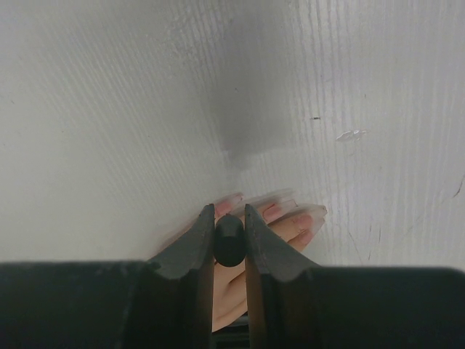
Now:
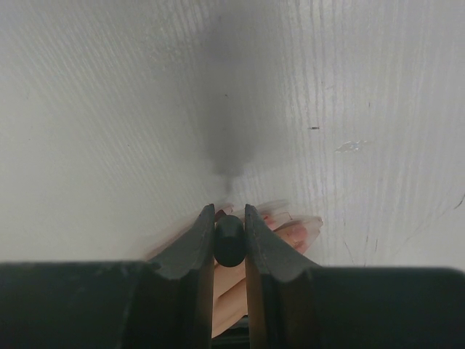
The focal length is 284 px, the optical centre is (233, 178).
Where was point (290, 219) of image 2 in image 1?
[296, 206]
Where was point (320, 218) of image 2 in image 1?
[324, 207]
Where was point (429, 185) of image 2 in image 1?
[427, 173]
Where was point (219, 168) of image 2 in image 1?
[229, 157]
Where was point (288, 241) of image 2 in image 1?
[294, 228]
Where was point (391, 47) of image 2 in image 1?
[382, 43]
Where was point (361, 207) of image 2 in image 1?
[363, 195]
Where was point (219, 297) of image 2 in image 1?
[229, 282]
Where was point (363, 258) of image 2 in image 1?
[367, 248]
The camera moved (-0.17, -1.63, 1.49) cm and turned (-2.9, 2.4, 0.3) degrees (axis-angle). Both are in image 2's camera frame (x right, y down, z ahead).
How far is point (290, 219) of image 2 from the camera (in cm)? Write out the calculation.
In image 1: (296, 206)
Lens distortion: small
Without the rotation = (296, 206) rotated by (2.9, -2.4, -0.3) degrees = (284, 191)
Disparity in y = 191 − 219 = -28 px
Pixels from centre = 191 − 178 = 13 px
Depth = (focal length × move down − pixels from centre × move ahead) ÷ disparity = (284 × (-1.63) − 13 × 1.49) ÷ (-28) = (-462.92 − 19.37) ÷ (-28) = -482.29 ÷ (-28) = 17.2 cm
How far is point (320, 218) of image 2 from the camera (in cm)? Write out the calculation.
In image 1: (324, 207)
Lens distortion: small
Without the rotation = (324, 207) rotated by (2.9, -2.4, -0.3) degrees = (311, 192)
Disparity in y = 192 − 218 = -26 px
Pixels from centre = 192 − 178 = 14 px
Depth = (focal length × move down − pixels from centre × move ahead) ÷ disparity = (284 × (-1.63) − 14 × 1.49) ÷ (-26) = (-462.92 − 20.86) ÷ (-26) = -483.78 ÷ (-26) = 18.6 cm
